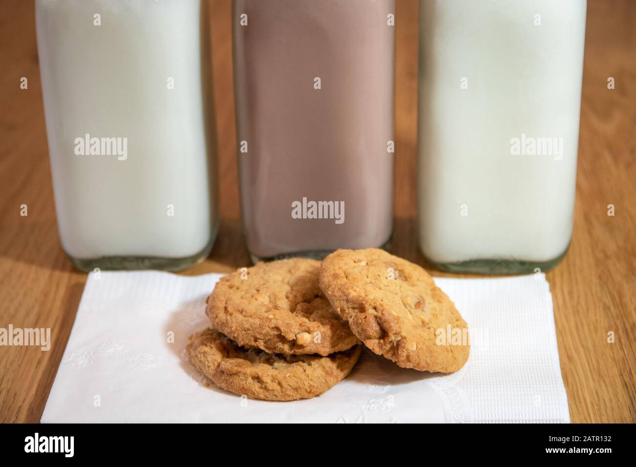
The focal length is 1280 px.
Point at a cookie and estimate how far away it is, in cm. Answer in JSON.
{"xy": [266, 369], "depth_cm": 53.7}
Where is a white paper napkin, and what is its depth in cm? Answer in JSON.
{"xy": [377, 390], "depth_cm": 53.8}
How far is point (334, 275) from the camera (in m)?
0.55
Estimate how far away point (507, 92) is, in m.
0.59
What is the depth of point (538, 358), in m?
0.56
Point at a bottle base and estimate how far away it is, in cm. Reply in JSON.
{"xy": [144, 261], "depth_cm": 63.2}
